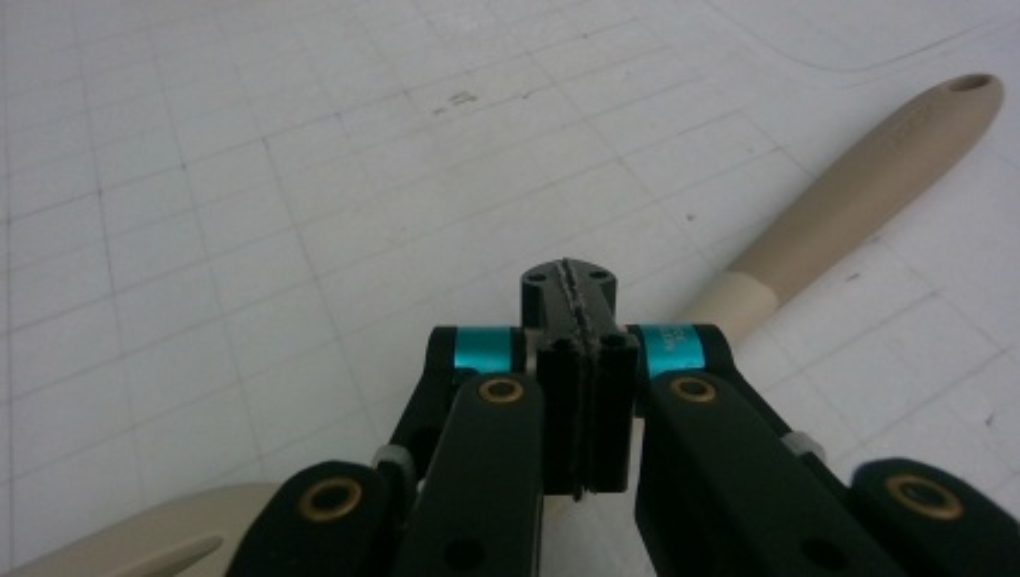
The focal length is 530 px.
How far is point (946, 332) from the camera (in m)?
0.13
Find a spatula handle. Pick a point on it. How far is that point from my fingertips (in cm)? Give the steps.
Where the fingertips would meet: pixel (551, 318), depth ≈ 11.2 cm
Spatula handle: pixel (867, 191), depth ≈ 14.2 cm
Forward = object depth - fingertip depth = 14.2 - 11.2 = 3.0 cm
Right of the fingertips ≈ 8.9 cm
Down from the fingertips ≈ -3.3 cm
Distance = √(forward² + right² + down²) = √(3.0² + 8.9² + (-3.3)²) = 10.0 cm
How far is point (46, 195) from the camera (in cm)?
15.1
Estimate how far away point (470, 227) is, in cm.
14.6
